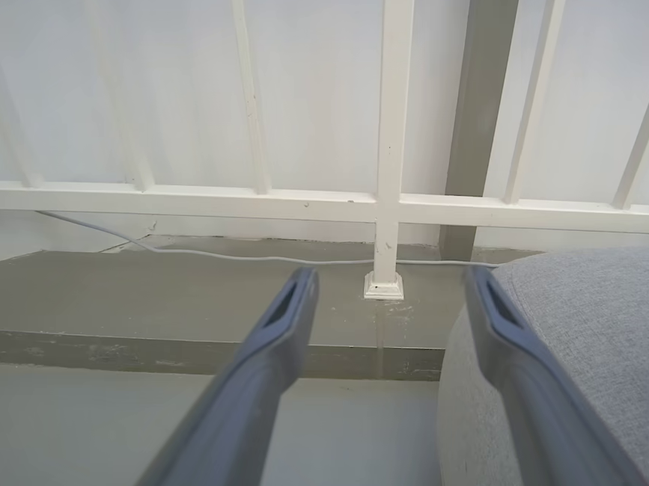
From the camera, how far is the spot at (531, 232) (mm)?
790 mm, roughly.
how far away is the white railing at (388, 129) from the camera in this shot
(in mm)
Estimated at 533 mm.
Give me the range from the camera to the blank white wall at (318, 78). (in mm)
752 mm or so.
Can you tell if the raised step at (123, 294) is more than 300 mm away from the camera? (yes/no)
yes
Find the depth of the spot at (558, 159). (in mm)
Around 755 mm.
